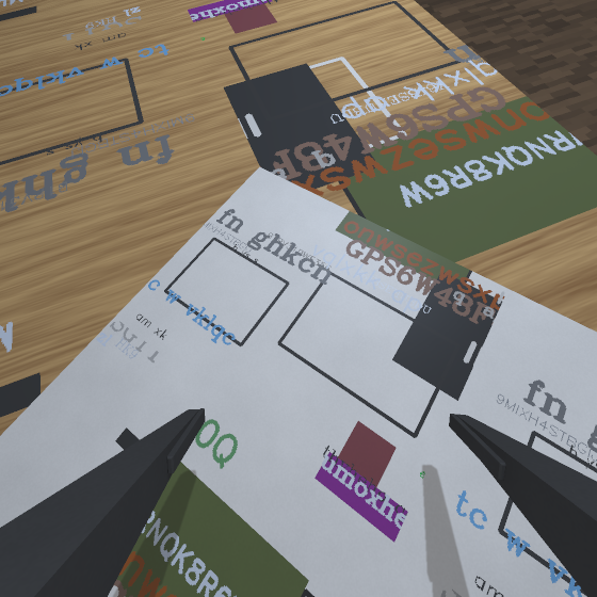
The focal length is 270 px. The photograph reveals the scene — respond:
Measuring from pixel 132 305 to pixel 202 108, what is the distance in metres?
0.150

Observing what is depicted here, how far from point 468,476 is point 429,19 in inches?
12.58

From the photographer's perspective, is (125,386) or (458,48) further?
(458,48)

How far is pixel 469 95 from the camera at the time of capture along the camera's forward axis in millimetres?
184

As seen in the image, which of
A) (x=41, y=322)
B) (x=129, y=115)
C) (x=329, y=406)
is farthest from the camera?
(x=129, y=115)

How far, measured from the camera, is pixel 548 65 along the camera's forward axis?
145.9 centimetres

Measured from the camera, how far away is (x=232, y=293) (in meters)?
0.135

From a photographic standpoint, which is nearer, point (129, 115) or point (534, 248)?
point (534, 248)

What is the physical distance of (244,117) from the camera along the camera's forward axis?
186 mm

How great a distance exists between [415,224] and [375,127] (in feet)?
0.256

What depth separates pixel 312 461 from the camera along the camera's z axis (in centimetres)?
10.6

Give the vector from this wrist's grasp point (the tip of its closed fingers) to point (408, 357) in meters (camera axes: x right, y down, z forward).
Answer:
(0.039, -0.014, 0.028)

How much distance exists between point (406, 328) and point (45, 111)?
0.949ft

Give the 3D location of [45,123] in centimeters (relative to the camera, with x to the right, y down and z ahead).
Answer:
(-18.1, -12.5, 19.4)

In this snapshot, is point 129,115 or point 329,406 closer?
point 329,406

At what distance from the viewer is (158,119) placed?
190 millimetres

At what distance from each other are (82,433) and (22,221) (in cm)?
13.3

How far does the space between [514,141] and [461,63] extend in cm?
8.2

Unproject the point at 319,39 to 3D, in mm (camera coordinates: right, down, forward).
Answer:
(17, -207, 218)

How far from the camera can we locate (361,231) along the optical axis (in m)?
0.146

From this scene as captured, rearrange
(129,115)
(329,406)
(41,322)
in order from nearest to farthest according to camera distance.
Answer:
1. (329,406)
2. (41,322)
3. (129,115)

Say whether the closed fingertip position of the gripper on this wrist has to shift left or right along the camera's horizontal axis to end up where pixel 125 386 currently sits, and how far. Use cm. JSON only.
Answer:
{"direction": "left", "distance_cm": 8.6}

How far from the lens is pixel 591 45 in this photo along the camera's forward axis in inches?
59.41

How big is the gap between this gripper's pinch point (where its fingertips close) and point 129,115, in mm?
236

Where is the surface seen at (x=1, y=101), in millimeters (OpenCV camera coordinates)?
(-225, -149, 207)

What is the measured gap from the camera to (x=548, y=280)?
0.130 m
